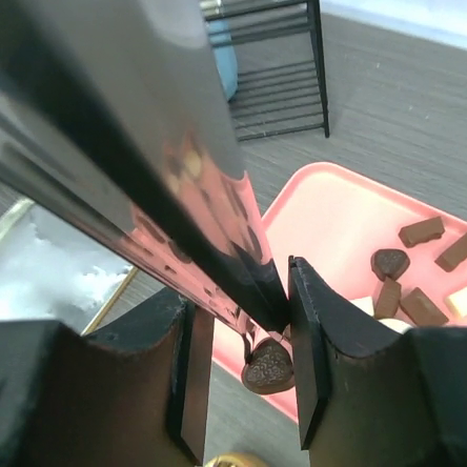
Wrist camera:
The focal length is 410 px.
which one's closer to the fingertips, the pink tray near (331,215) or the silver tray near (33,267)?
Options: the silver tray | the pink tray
the pink tray
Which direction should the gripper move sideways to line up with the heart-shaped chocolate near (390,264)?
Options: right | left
right
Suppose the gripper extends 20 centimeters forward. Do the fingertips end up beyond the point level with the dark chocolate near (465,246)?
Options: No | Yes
Yes
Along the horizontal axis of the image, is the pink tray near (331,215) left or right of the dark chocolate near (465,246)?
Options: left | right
left
